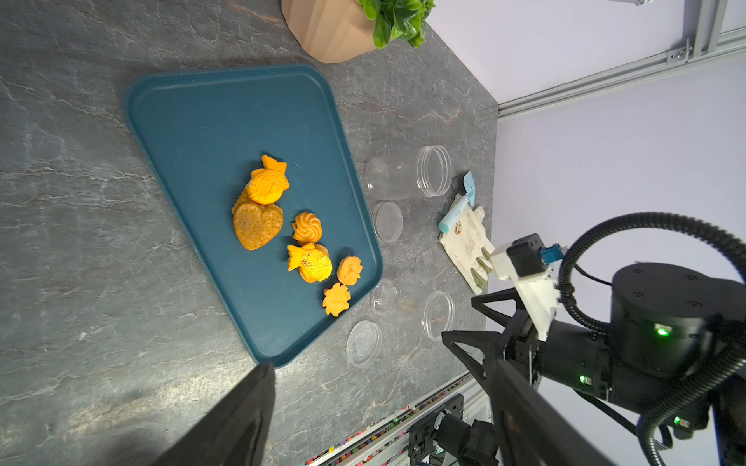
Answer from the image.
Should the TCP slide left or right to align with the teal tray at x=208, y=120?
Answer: left
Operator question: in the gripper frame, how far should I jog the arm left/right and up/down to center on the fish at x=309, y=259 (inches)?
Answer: 3.2 left / 3.4 down
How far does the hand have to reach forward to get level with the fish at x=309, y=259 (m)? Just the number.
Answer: 0.205
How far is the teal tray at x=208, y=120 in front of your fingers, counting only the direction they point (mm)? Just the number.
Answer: 217
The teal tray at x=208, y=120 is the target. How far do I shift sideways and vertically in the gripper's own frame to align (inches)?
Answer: 6.6 left / 2.4 up
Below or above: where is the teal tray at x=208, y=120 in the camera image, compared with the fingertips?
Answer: above
